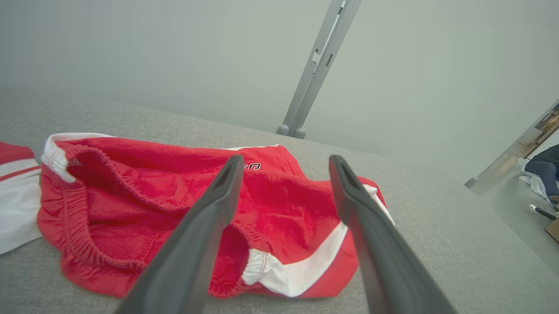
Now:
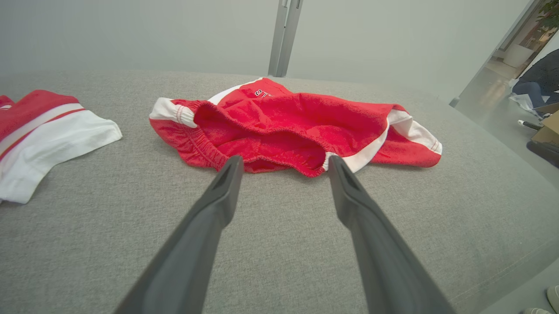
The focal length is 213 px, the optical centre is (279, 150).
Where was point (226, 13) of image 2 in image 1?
[253, 59]
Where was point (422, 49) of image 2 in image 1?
[448, 125]
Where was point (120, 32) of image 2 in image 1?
[137, 57]
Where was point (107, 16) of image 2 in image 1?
[127, 39]
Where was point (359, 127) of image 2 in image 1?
hidden
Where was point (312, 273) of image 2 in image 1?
out of view
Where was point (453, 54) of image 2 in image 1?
[477, 135]
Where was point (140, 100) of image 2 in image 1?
hidden
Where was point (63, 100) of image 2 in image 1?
[10, 155]
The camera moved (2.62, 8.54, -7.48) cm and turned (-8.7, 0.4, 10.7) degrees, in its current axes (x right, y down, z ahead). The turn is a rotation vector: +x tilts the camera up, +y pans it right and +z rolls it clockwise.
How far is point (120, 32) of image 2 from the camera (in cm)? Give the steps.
In image 1: (137, 57)
Lens distortion: too large to triangulate
Depth ≈ 58.0 cm
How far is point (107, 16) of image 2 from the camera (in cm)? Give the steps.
In image 1: (127, 39)
Lens distortion: too large to triangulate
Depth ≈ 54.5 cm
